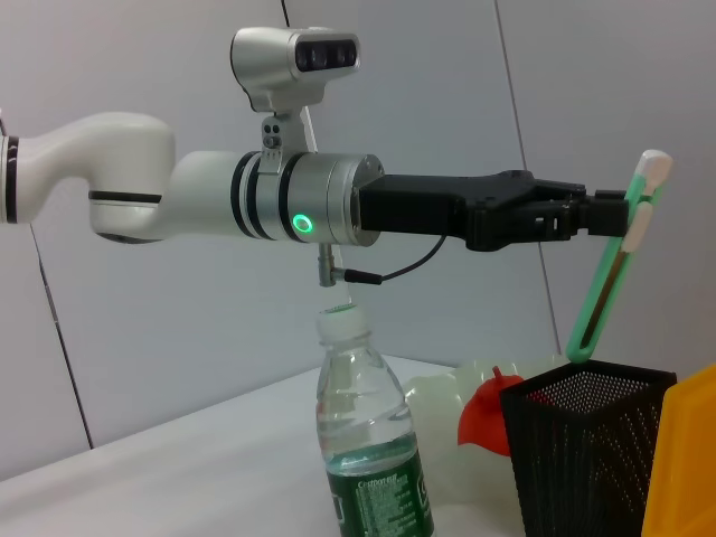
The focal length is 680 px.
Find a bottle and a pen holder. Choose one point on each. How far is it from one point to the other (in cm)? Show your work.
Bottle: at (364, 422), depth: about 40.5 cm
Pen holder: at (580, 420), depth: about 35.4 cm
Offset across the image: about 11.3 cm
Depth offset = 40.5 - 35.4 = 5.1 cm
Straight-line distance = sqrt(offset across the image^2 + depth offset^2) = sqrt(11.3^2 + 5.1^2) = 12.4 cm
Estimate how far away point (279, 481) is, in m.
0.632
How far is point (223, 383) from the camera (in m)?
0.952
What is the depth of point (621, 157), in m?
0.586
